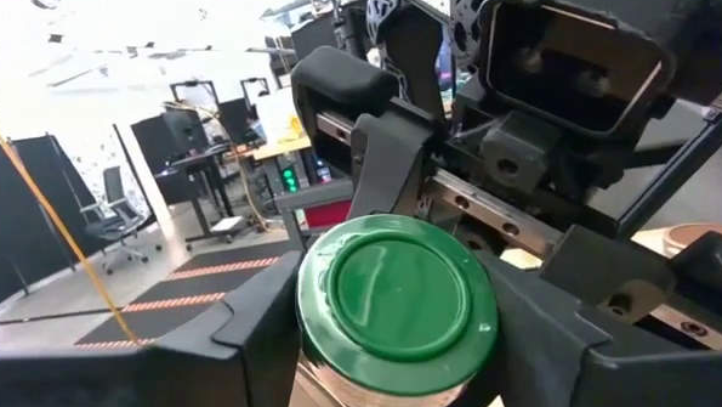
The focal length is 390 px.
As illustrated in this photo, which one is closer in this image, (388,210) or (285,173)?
(388,210)

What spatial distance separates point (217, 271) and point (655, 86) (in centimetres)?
377.1

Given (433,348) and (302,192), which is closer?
(433,348)

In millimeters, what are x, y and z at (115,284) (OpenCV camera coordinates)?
(-2490, 826, 3919)

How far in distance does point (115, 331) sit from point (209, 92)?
318.4 cm

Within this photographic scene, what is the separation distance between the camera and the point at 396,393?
7.2cm

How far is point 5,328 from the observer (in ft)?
11.585

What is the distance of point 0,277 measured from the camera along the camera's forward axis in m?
4.084

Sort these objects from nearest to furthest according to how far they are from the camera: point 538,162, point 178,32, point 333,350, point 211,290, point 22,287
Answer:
point 333,350
point 538,162
point 211,290
point 22,287
point 178,32

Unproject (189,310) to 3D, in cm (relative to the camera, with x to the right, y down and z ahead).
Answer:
(-128.2, 80.0, 290.9)

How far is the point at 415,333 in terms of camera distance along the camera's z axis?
0.079m

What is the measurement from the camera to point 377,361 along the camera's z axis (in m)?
0.076

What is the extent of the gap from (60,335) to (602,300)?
13.047 feet

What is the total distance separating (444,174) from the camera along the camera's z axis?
0.479ft

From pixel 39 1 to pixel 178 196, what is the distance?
8.103ft

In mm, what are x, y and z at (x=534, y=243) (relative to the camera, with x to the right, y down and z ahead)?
(58, 13, 133)

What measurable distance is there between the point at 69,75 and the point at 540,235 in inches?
243.91

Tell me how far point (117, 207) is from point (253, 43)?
8.720 feet

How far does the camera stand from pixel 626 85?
0.354ft

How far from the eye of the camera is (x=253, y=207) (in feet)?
15.463

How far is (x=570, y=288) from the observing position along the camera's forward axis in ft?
0.368

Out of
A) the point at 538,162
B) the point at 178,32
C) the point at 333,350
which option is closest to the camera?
the point at 333,350

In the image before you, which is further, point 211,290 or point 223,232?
point 223,232
